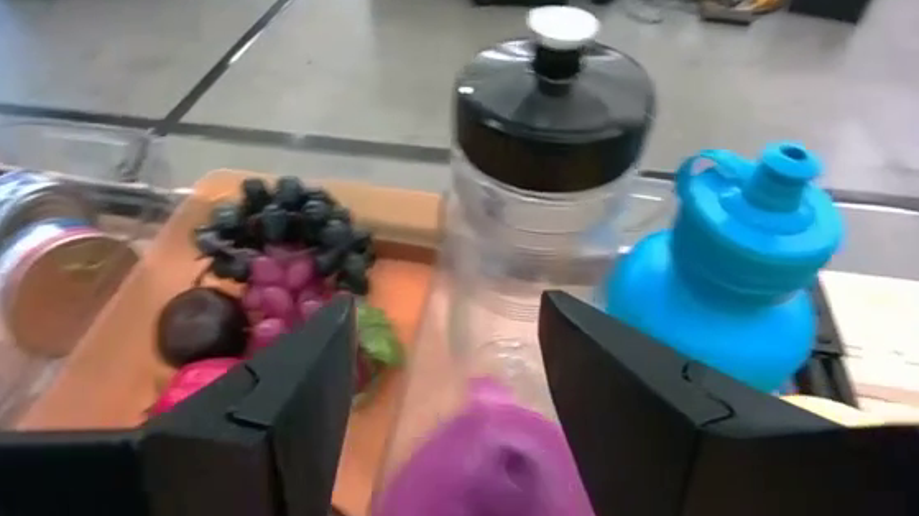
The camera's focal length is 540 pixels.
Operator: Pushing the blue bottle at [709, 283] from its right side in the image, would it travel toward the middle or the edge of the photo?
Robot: the middle
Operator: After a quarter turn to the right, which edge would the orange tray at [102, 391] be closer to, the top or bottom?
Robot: top
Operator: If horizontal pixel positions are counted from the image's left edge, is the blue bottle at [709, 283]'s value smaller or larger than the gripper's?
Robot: larger
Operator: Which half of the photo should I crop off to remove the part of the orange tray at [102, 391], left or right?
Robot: left
